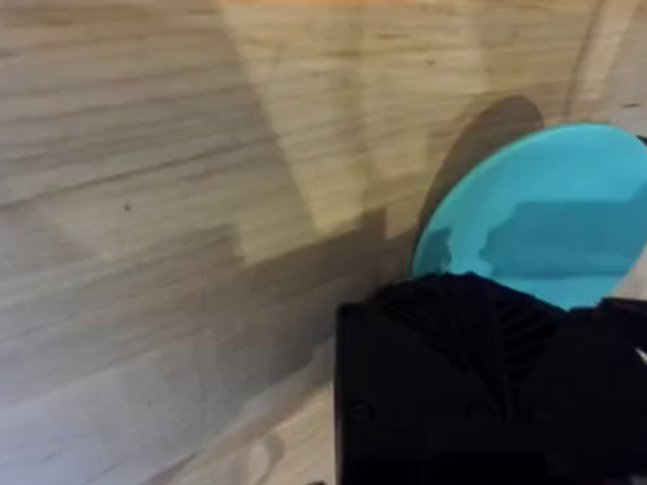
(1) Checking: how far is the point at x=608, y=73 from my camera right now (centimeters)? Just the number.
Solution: 26.1
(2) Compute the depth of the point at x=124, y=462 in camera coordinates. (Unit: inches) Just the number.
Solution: 5.4
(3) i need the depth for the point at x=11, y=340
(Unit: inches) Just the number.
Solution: 4.1
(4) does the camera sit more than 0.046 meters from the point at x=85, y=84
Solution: yes
